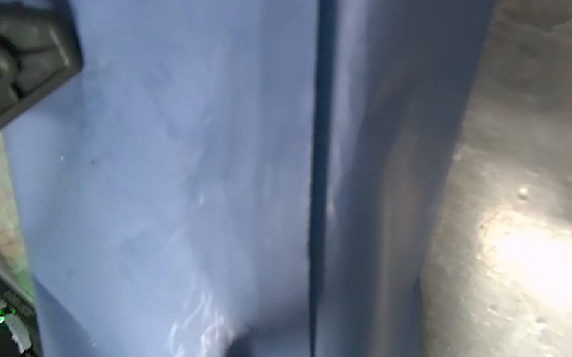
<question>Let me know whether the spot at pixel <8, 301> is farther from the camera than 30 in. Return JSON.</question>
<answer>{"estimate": false}</answer>
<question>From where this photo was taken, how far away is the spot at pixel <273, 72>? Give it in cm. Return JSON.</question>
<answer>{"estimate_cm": 6.6}</answer>
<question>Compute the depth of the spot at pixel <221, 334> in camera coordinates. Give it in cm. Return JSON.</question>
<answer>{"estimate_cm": 9.8}</answer>
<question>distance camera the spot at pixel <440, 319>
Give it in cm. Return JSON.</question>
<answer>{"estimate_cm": 15.1}</answer>
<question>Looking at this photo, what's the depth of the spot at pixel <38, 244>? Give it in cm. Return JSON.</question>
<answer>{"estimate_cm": 15.0}</answer>
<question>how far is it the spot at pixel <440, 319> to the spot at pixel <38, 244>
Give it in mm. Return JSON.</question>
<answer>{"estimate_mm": 144}</answer>
